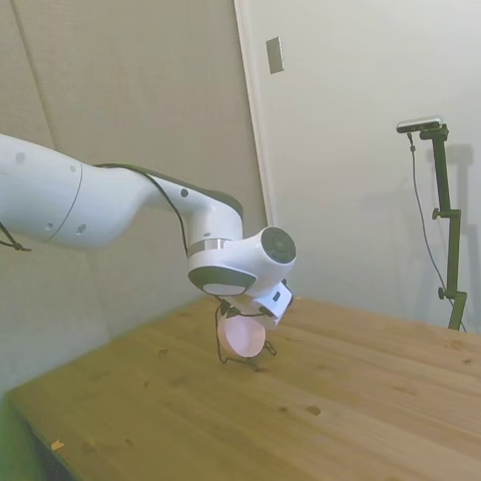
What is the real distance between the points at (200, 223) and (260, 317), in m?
0.257
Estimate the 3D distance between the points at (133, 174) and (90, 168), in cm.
7.0
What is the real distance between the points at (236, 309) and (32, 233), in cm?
46.6
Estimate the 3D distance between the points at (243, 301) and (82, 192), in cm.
36.8
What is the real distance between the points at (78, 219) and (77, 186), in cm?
3.8
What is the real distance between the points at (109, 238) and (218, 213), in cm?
20.2
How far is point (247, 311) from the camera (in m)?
0.822
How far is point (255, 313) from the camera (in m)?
0.813
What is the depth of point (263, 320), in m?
0.817
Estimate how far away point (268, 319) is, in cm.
80.5
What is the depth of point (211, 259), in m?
0.624
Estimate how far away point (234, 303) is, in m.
0.822
